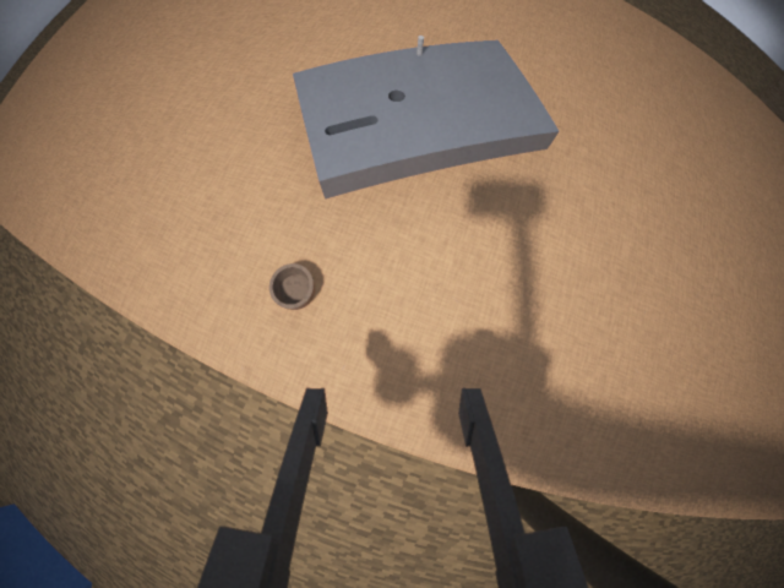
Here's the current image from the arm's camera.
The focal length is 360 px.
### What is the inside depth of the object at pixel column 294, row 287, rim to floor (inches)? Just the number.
0.5

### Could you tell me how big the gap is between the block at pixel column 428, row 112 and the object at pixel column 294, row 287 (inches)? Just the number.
2.3

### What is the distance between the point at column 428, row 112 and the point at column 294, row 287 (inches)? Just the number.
6.6

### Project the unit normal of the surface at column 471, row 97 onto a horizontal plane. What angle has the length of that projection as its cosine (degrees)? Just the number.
90

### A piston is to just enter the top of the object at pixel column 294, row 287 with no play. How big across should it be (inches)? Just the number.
1.0

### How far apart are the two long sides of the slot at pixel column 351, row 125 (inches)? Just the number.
0.4

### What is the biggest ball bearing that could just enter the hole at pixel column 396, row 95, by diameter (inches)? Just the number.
0.5

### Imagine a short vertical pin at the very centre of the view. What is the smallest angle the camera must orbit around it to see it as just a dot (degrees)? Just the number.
12

